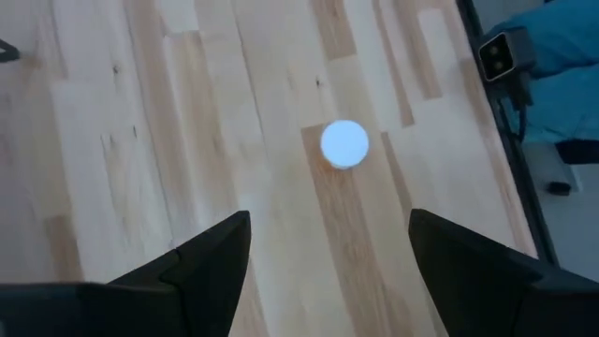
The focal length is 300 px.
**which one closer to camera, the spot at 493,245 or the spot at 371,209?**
The spot at 493,245

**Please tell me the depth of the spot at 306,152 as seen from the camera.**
Approx. 13.7 inches

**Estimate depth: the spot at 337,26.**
Approx. 14.6 inches

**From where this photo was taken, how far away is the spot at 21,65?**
Approx. 13.4 inches

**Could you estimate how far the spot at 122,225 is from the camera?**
Approx. 12.8 inches

